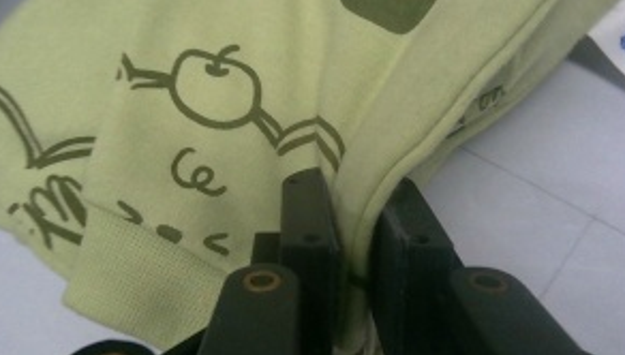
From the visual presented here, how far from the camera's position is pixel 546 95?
11.4cm

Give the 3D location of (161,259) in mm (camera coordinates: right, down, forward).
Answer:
(-27, 15, 84)

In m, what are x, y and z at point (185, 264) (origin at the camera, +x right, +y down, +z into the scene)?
(-0.023, 0.016, 0.083)

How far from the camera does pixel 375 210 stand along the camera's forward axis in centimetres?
8.0

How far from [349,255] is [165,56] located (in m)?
0.054

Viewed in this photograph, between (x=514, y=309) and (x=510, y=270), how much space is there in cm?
5.1

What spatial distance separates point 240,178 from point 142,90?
27mm

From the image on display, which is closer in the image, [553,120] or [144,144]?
[144,144]

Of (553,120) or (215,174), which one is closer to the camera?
(215,174)

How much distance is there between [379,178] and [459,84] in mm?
20

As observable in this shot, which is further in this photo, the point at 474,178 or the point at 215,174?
the point at 474,178

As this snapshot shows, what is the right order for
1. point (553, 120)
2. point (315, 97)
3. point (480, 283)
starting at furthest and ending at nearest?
point (553, 120), point (315, 97), point (480, 283)

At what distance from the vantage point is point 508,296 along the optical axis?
65mm

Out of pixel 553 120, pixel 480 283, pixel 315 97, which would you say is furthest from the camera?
pixel 553 120

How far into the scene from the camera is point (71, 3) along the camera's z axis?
0.345 feet

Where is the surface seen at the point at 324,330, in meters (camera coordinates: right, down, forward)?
(0.002, 0.023, 0.071)

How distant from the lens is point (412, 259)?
0.229 ft

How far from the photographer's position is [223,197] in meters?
0.086

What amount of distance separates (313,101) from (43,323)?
4.88 inches

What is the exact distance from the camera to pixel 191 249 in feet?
0.275

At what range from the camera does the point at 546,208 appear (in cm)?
10.9

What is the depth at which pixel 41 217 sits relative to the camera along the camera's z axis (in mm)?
95
